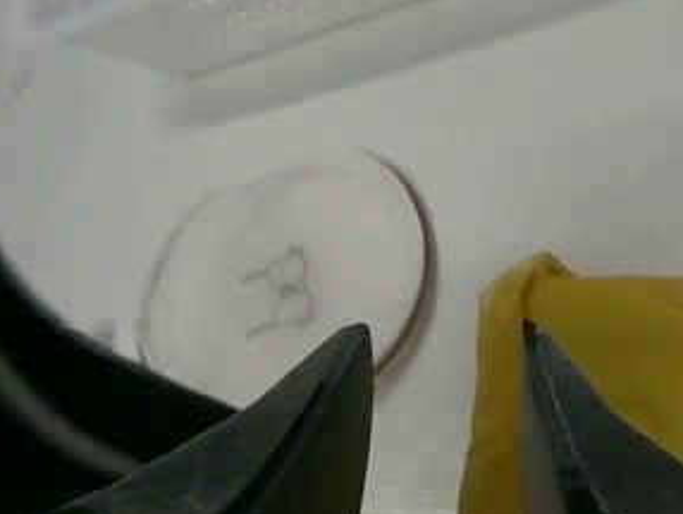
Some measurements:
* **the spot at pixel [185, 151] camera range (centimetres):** 61.1
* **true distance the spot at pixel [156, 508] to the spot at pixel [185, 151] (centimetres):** 54.3
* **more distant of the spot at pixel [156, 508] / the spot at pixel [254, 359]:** spot at pixel [254, 359]
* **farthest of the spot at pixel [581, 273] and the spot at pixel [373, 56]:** spot at pixel [373, 56]
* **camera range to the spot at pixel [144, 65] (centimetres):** 61.3
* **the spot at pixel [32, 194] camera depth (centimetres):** 69.1
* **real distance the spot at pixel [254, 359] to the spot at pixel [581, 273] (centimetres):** 18.3
